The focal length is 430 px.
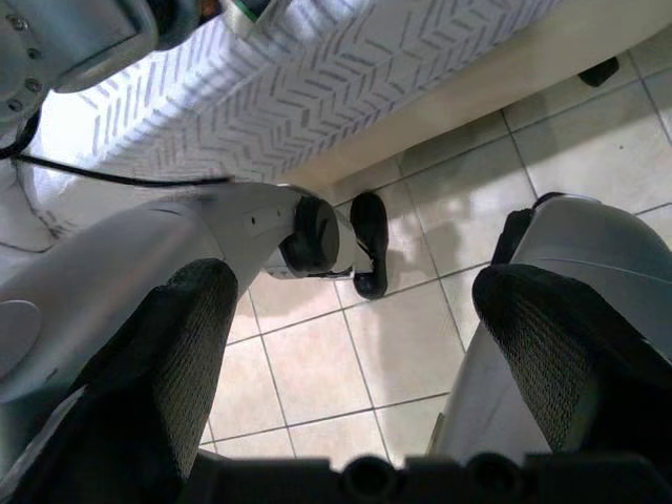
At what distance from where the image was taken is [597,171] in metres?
0.600

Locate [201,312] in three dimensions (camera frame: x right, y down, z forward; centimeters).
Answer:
(-2.6, 1.2, 8.1)

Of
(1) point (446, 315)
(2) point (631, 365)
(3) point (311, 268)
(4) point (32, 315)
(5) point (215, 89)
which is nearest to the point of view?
(2) point (631, 365)

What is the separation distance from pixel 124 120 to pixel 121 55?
0.191 m

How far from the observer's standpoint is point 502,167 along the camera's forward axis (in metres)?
0.641

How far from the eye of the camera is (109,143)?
1.194ft

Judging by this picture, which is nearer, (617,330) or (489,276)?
(617,330)

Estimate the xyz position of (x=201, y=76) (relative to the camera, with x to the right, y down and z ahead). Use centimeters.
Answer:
(-10.4, -13.1, 32.2)

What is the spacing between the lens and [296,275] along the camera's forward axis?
1.307 feet

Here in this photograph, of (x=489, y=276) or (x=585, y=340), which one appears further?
(x=489, y=276)

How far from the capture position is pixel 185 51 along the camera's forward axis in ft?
1.036

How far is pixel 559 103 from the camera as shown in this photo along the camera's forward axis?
2.014 ft

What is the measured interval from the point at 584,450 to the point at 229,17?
0.326 m

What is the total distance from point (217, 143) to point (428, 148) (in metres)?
0.389

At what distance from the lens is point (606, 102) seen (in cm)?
59.7

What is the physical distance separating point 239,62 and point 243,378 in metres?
0.658

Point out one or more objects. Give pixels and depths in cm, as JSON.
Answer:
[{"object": "tiles", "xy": [420, 347], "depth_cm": 69.6}]

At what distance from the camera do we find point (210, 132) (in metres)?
0.382
